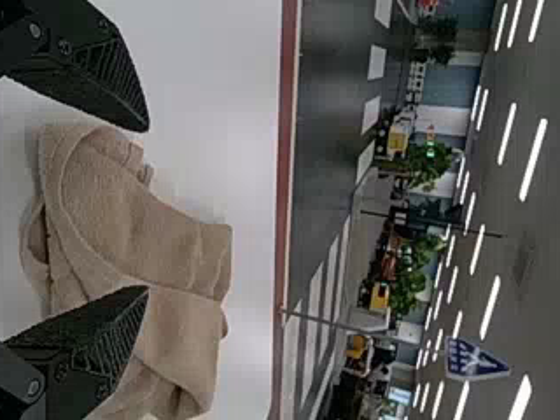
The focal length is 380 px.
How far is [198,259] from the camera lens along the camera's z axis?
1.363ft

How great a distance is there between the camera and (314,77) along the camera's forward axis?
3.486 m

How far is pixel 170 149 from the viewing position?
0.393 meters

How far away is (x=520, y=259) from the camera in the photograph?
18.206ft

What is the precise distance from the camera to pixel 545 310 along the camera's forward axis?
171.28 inches

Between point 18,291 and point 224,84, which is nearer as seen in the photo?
point 18,291

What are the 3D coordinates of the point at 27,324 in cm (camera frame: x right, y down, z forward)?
(-18.0, 8.2, 27.4)

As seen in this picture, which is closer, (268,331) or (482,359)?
(268,331)

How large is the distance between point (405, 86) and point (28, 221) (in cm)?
1318.1

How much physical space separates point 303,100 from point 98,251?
318.9cm

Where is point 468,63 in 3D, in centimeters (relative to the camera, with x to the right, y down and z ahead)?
(616.7, -479.4, 1213.9)

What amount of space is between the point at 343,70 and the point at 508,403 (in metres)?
4.904

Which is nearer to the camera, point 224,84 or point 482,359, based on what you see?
point 224,84

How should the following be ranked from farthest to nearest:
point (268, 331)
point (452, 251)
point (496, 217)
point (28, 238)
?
point (452, 251) > point (496, 217) > point (268, 331) > point (28, 238)

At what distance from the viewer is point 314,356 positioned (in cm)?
562.2

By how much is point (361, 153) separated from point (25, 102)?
22.323 feet

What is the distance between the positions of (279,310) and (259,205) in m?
3.088

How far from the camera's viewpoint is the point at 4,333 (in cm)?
26.0

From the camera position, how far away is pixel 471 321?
7850mm

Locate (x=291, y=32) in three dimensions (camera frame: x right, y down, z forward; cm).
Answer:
(8.6, -131.2, 278.1)

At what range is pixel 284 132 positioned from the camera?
2.996 meters

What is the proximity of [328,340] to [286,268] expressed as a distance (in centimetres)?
351.3

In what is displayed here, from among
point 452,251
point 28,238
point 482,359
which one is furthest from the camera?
point 452,251
